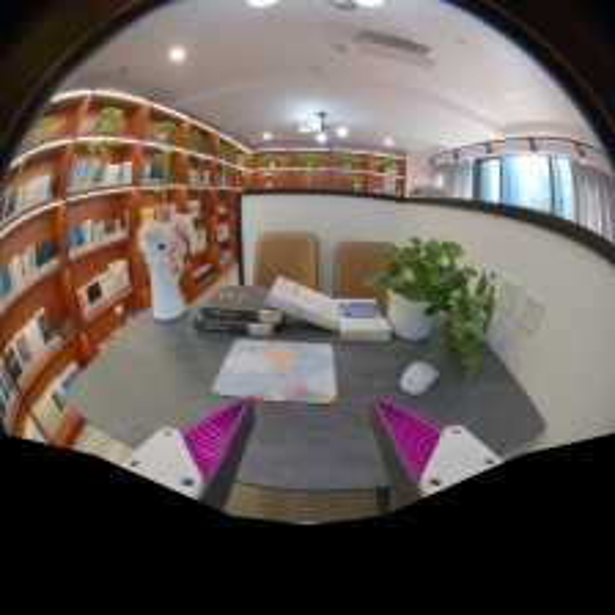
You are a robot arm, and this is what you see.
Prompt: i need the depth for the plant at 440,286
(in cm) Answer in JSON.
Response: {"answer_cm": 49.8}

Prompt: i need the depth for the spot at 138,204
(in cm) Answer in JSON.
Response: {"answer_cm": 148.1}

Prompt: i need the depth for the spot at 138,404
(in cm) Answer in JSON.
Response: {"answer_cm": 37.2}

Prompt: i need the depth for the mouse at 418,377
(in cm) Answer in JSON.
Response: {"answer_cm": 44.4}

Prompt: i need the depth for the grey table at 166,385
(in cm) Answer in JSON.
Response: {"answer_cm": 43.9}

